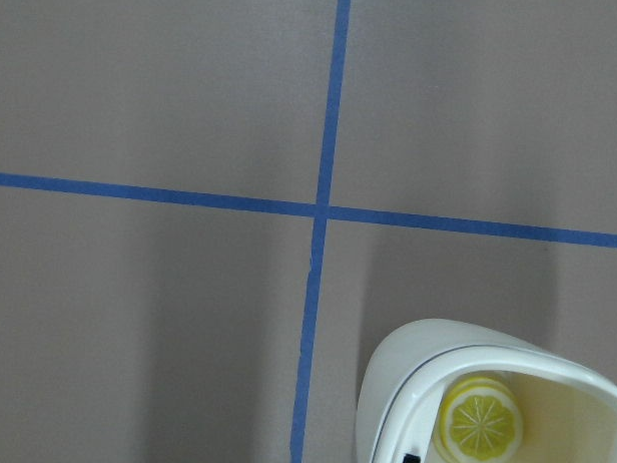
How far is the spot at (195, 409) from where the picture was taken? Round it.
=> Approx. 35 cm.
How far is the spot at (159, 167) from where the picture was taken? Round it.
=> Approx. 36 cm.
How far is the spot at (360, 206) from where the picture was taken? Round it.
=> Approx. 35 cm.
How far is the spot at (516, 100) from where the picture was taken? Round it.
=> Approx. 35 cm.
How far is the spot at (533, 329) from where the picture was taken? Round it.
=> Approx. 35 cm.
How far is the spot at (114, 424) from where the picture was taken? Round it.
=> Approx. 35 cm.
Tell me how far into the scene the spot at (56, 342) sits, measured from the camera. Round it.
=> Approx. 36 cm.
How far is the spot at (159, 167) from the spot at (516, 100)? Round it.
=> Approx. 28 cm.
